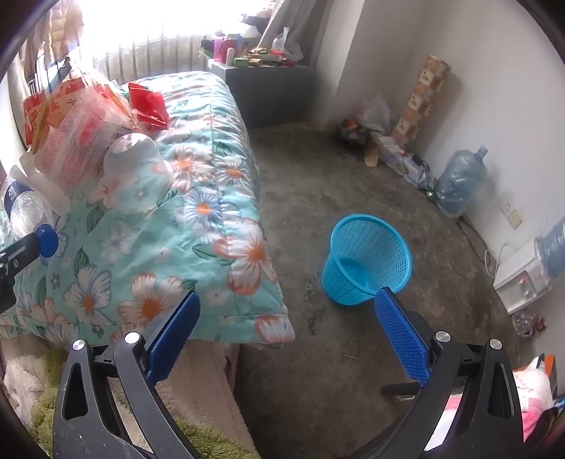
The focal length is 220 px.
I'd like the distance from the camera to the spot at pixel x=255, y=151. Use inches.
Around 41.7 in
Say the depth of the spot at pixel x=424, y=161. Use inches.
Around 49.9 in
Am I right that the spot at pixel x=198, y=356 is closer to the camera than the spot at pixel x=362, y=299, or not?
Yes
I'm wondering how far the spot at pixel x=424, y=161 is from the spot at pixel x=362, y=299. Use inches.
Around 49.3 in
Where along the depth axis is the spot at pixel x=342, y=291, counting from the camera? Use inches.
Around 22.6 in
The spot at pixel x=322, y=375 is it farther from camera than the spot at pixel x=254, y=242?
Yes
